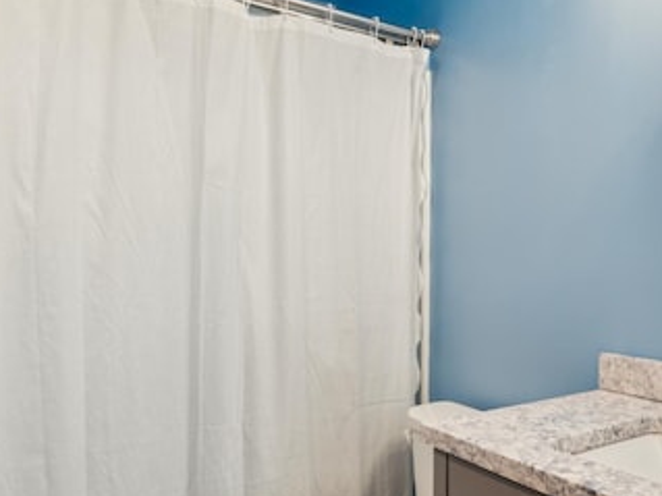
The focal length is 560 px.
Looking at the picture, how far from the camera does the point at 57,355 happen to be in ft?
4.79

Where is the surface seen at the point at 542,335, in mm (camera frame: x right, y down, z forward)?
(599, 246, 1501)

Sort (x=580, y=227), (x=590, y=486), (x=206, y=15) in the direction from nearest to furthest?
(x=590, y=486)
(x=580, y=227)
(x=206, y=15)

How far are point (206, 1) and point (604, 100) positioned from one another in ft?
3.64

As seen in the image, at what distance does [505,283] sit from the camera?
163cm

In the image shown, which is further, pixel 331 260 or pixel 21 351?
pixel 331 260

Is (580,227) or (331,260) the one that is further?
(331,260)

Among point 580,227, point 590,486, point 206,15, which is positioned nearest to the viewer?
point 590,486

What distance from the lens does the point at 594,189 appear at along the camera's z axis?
1.36 m

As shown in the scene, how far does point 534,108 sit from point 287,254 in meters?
0.83

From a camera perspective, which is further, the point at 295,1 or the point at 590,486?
the point at 295,1

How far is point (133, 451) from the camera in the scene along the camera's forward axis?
154 centimetres

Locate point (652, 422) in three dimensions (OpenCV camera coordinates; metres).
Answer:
(0.66, 0.36, 1.05)

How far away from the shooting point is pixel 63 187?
149cm

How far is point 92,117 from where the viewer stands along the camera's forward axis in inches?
60.3

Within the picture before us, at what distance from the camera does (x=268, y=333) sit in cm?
170

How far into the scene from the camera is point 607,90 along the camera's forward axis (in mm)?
1339

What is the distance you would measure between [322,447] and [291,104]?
1.05m

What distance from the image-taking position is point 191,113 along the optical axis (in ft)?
5.43

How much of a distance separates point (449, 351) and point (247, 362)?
0.67m

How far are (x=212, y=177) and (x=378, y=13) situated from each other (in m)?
1.14

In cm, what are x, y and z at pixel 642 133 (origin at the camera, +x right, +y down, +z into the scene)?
(74, -27, 125)

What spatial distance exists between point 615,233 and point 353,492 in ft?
3.73
